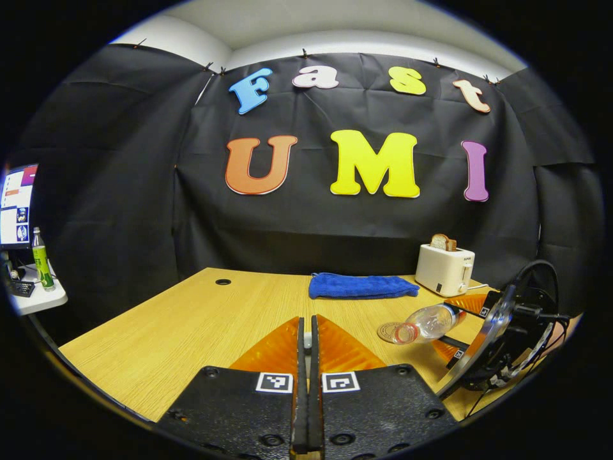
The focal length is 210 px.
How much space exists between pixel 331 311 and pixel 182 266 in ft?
2.245

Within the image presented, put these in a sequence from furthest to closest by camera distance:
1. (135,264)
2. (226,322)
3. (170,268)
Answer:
(170,268) > (135,264) > (226,322)

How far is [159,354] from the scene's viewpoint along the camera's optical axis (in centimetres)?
20.8

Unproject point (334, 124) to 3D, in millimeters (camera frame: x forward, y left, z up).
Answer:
(695, -107, 466)

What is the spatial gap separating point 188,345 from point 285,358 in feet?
0.993

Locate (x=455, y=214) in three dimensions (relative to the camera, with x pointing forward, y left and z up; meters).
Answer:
(0.623, -0.565, 0.068)

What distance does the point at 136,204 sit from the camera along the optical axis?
0.574 metres

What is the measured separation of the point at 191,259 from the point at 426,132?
1.157m

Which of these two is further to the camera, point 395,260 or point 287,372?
point 395,260

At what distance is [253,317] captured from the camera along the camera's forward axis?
401mm

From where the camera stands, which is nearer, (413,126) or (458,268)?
(458,268)

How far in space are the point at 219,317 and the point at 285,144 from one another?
2.295ft

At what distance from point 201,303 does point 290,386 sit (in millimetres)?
471

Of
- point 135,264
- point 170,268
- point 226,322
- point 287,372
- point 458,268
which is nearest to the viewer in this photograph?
point 287,372

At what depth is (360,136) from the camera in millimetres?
676

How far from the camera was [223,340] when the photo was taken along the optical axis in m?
0.297

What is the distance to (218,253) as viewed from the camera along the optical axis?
2.507 ft

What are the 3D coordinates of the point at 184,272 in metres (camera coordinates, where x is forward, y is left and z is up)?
(0.773, 0.545, -0.211)

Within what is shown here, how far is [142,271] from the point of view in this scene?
23.22 inches

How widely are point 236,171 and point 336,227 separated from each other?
46.1 centimetres

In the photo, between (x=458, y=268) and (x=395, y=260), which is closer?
(x=458, y=268)

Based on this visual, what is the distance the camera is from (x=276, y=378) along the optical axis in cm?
6.4

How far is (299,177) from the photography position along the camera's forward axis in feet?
2.335
